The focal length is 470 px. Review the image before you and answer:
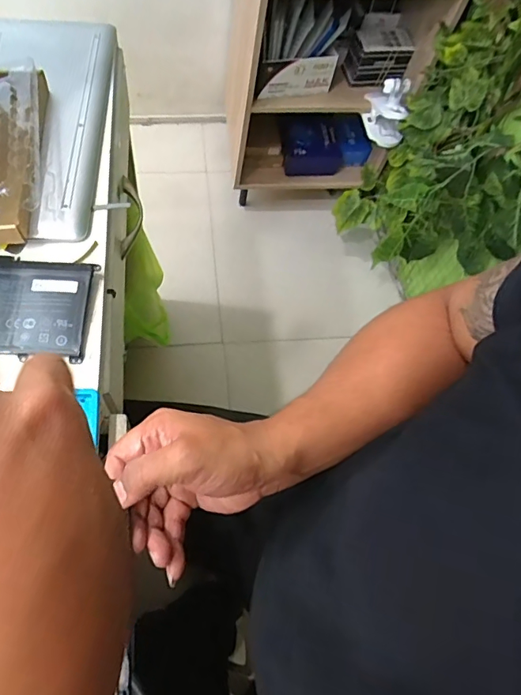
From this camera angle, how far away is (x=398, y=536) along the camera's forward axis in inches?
10.97

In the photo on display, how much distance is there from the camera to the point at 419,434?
0.295 meters

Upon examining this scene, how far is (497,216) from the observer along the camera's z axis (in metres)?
0.887

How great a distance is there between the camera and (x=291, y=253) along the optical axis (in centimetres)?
136.0

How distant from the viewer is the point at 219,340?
1207 millimetres

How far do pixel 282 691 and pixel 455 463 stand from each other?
0.208 metres

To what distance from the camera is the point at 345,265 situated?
1.358 m

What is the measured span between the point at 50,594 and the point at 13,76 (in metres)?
0.567

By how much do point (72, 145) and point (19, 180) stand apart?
94mm

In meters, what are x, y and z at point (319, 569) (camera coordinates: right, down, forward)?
(0.035, 0.144, 0.333)

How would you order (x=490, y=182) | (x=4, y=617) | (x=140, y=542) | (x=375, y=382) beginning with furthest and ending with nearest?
(x=490, y=182)
(x=375, y=382)
(x=140, y=542)
(x=4, y=617)

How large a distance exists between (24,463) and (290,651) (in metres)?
0.293

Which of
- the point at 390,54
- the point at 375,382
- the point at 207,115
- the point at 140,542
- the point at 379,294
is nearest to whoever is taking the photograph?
the point at 140,542

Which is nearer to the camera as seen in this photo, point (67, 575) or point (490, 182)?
point (67, 575)

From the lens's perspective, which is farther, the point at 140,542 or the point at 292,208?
the point at 292,208

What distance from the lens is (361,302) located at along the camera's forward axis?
4.332 ft

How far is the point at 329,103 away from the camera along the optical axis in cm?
107.7

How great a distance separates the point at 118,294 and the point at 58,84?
26.0 cm

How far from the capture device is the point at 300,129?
4.083 ft

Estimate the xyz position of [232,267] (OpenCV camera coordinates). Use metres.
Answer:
(-0.086, -0.237, 1.320)

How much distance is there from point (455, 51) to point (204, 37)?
0.778m

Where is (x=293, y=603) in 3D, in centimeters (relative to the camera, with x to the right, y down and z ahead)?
(1.9, 17.5, 34.8)

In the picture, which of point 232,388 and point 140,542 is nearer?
point 140,542
